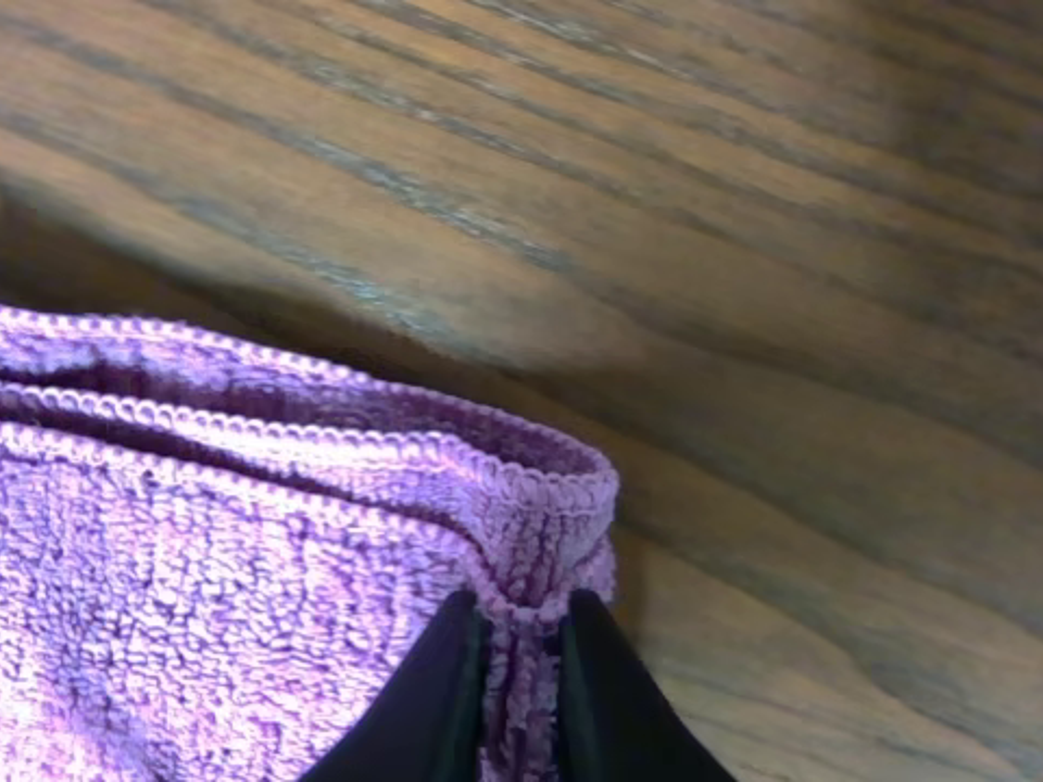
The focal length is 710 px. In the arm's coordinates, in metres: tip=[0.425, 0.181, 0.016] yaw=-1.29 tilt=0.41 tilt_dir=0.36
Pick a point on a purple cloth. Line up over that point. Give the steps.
Purple cloth: at (164, 520)
Going straight down, the gripper lands at: (515, 646)
Gap right in the picture: about -0.054 m
Gap up in the picture: about 0.015 m
Picture right, in the arm's axes = (cos(yaw), sin(yaw)) = (cos(-1.29), sin(-1.29)) = (0.277, -0.961)
Picture up, in the arm's axes = (-sin(yaw), cos(yaw)) = (0.961, 0.277)
Move = gap right * picture right + gap up * picture up = -0.054 * (0.277, -0.961) + 0.015 * (0.961, 0.277) = (-0.001, 0.056) m
Target = tip + move = (0.425, 0.181) + (-0.001, 0.056) = (0.424, 0.237) m
Length of the move = sqrt((-0.001)^2 + 0.056^2) = 0.056 m
Lined up to begin with (within 0.02 m)? 0.056 >= 0.02, so no
